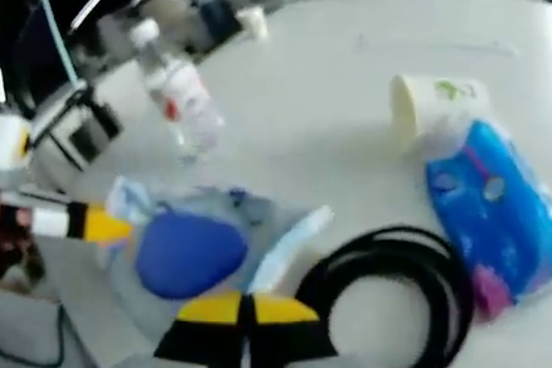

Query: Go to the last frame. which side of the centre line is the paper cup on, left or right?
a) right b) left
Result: a
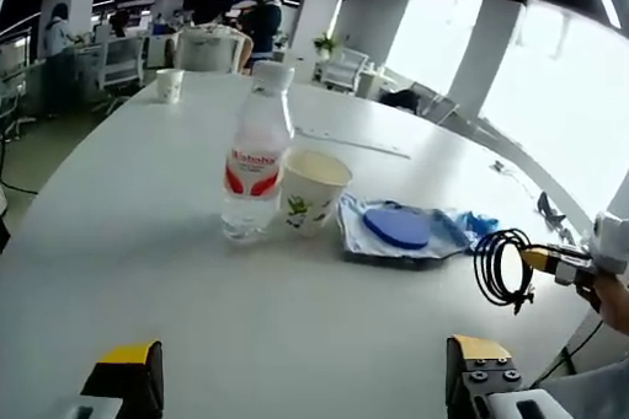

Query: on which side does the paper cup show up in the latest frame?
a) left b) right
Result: a
